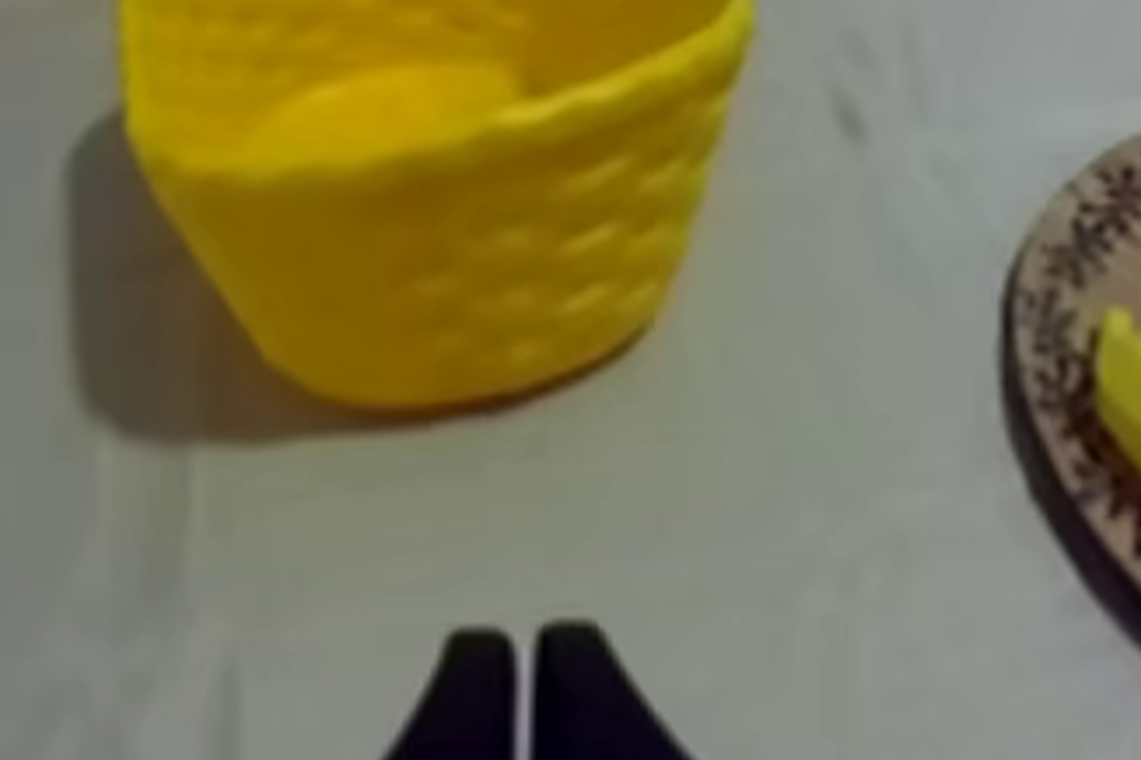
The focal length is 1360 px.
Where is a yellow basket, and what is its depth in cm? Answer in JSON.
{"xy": [432, 19], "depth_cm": 56.4}
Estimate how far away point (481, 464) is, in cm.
42.1
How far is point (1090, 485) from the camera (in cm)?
37.3
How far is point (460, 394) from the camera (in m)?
0.429
